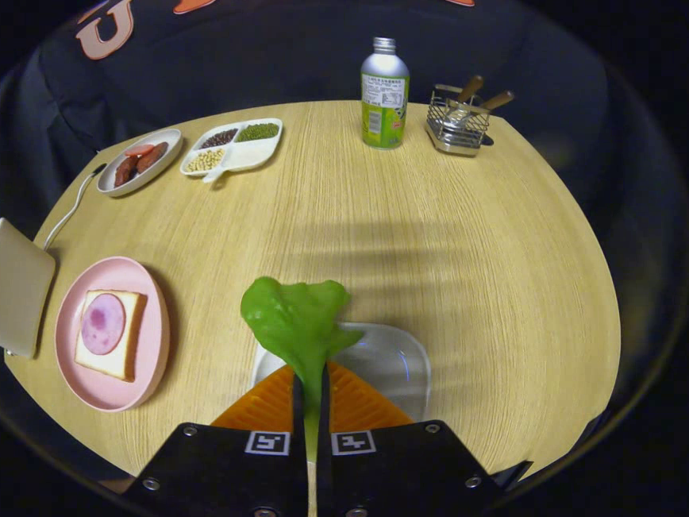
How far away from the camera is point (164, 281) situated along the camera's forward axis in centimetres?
23.9

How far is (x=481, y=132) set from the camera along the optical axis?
0.296 m

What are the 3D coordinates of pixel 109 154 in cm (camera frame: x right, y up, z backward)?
(-65.8, 35.1, -45.4)

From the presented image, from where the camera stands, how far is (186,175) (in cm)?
33.9

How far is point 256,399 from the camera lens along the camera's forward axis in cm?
9.6

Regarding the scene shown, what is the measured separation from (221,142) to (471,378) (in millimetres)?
498

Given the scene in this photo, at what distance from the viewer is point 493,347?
0.196m

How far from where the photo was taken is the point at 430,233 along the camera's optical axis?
26.3 centimetres

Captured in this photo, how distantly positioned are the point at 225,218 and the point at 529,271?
0.358 metres

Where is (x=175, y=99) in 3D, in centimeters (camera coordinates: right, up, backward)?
(-47.0, 53.9, -49.7)

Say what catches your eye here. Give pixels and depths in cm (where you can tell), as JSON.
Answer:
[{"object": "clear glass tray", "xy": [401, 362]}, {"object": "green leaf", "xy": [296, 319]}, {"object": "round wooden table", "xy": [433, 232], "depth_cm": 26.5}, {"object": "pink plate", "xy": [111, 394]}, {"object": "wire cutlery rack", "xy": [458, 121]}, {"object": "metal bottle", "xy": [384, 94], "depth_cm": 25.8}]

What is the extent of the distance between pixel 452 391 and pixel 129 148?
0.736 metres

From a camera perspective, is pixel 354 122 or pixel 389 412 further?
pixel 354 122

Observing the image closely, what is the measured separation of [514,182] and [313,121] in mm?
353

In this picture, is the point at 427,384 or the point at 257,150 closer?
the point at 427,384

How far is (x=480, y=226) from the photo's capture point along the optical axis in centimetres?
26.8

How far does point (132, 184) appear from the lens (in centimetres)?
30.8

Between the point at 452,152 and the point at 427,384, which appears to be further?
the point at 452,152
